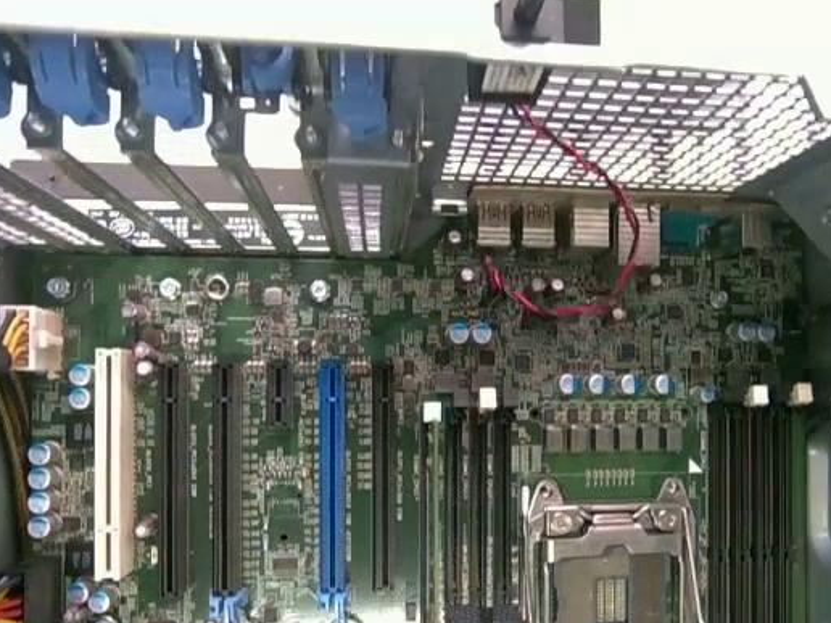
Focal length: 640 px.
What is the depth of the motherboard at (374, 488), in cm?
25.9
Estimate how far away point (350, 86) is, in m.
0.136
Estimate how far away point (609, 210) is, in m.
0.247
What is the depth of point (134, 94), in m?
0.140
